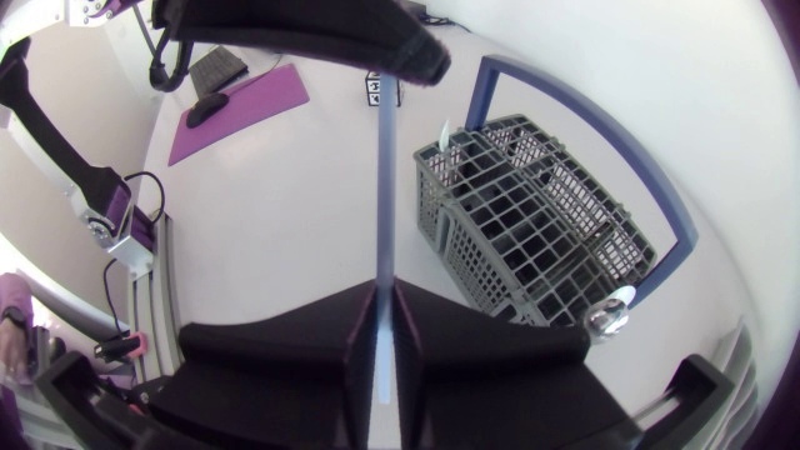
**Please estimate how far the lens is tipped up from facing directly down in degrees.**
32 deg

